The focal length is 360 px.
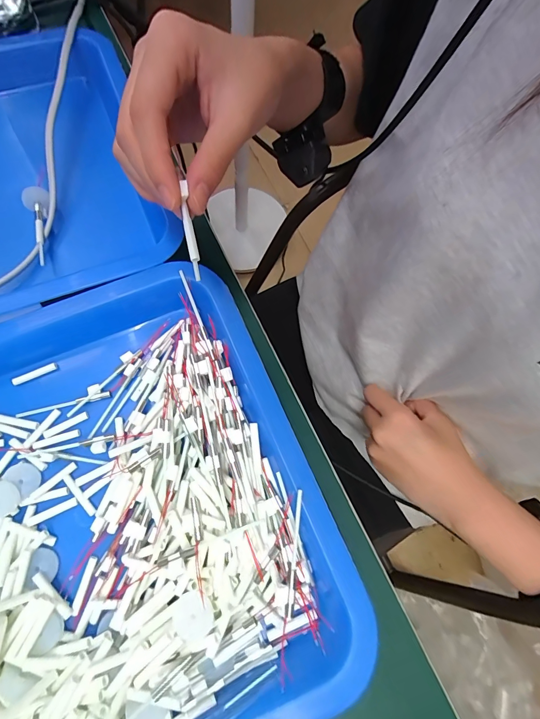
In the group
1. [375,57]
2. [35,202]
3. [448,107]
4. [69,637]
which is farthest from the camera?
[375,57]

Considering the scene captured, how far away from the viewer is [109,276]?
0.747ft

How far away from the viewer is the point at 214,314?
0.24 meters

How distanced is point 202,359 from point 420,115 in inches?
9.23

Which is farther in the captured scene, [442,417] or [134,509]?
[442,417]

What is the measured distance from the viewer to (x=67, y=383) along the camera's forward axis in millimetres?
234

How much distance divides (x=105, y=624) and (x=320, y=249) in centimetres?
38.4

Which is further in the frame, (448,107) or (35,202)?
(35,202)

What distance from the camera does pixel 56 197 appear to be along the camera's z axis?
0.26 meters

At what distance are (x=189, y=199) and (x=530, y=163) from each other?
17.2cm

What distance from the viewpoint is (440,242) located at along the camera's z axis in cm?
24.6

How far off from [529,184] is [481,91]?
0.06 meters

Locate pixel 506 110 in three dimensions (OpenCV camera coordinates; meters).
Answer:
(0.115, -0.125, 0.187)

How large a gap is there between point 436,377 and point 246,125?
245mm

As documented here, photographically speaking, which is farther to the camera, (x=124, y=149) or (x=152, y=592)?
(x=152, y=592)

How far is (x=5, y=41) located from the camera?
27.1cm

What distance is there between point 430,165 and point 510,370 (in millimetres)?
140

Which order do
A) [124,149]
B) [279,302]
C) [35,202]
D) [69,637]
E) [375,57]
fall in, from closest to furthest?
[124,149], [69,637], [35,202], [375,57], [279,302]

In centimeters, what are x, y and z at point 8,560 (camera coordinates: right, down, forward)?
(-15.5, 11.7, 19.6)

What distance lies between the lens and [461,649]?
69.3 cm

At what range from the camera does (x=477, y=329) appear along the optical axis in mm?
260

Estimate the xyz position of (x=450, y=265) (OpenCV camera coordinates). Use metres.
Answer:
(0.118, -0.064, 0.252)

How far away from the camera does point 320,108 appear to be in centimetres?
28.5
